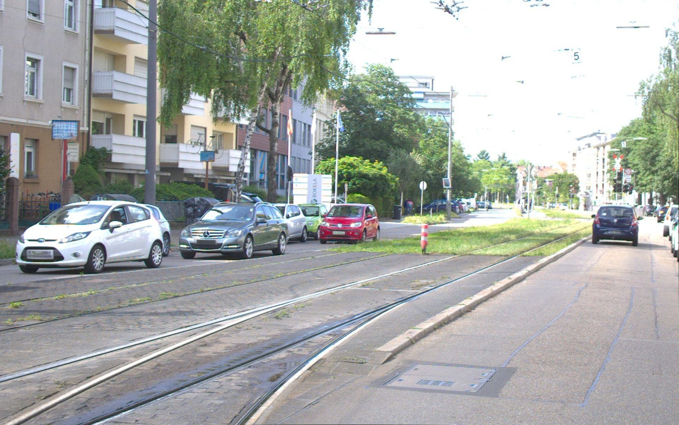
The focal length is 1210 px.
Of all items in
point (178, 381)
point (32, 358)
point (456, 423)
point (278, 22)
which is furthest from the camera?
point (278, 22)

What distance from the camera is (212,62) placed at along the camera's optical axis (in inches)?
1707

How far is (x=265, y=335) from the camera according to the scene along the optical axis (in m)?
12.9

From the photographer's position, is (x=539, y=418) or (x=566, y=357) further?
(x=566, y=357)

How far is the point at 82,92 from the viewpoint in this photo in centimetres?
5293

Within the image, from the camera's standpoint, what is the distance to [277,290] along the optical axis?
61.9 ft

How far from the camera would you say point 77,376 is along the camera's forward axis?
9.89m

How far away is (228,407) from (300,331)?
497 centimetres

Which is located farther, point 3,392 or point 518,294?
point 518,294

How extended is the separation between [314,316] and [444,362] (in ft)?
13.2

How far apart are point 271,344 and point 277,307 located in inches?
156

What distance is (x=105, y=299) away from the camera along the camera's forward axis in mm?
16762

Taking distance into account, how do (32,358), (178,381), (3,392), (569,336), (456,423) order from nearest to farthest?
(456,423)
(3,392)
(178,381)
(32,358)
(569,336)

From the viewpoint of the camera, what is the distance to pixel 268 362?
10772mm

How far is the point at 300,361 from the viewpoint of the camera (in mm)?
11168

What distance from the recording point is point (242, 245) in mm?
30139

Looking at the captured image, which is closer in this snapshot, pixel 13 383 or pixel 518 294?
pixel 13 383

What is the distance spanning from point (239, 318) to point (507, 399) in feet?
18.8

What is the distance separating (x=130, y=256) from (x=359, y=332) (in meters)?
11.9

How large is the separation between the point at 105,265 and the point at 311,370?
548 inches

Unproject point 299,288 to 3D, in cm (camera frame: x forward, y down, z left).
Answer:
(1948, 128, 60)

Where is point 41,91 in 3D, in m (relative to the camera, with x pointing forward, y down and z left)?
(49.52, -4.73, 12.08)

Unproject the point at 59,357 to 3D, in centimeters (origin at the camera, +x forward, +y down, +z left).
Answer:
(1099, 135, 252)
